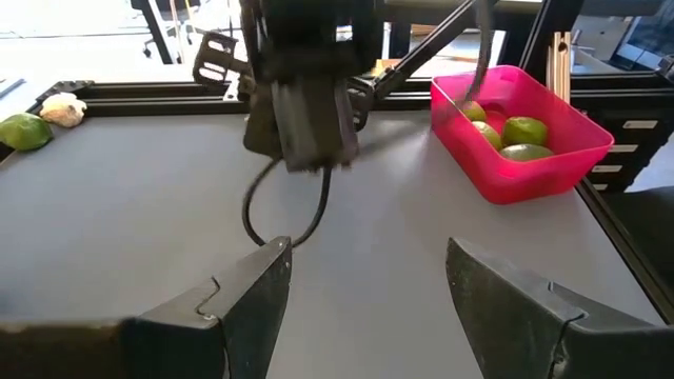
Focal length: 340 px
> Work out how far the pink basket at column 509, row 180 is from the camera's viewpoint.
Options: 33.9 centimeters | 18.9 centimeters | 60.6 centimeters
33.9 centimeters
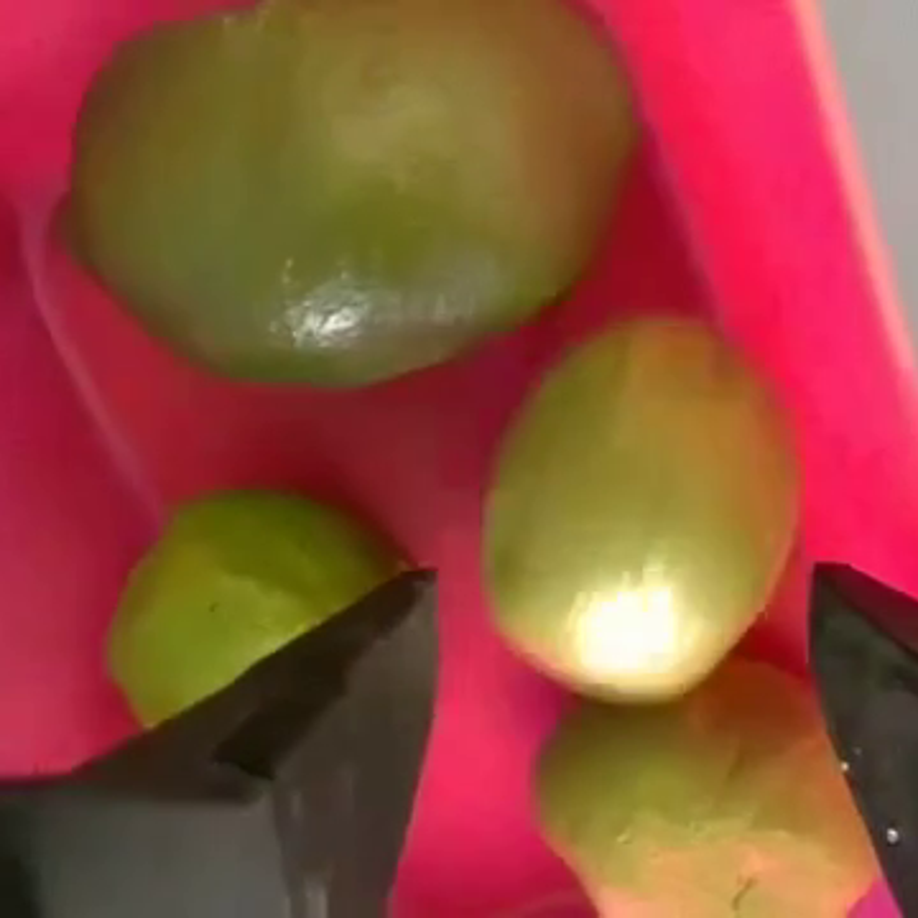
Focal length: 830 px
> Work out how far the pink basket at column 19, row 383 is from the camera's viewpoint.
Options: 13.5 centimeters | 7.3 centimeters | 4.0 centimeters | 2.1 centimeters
13.5 centimeters
